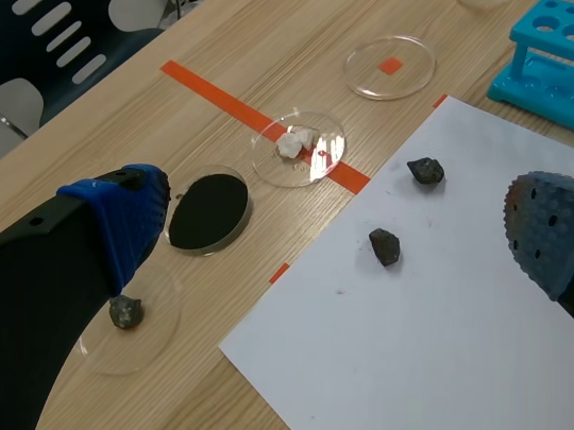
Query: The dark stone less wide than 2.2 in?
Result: yes
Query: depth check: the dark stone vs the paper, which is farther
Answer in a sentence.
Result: Between the paper and the dark stone, the one that lies farther from the camera is the dark stone.
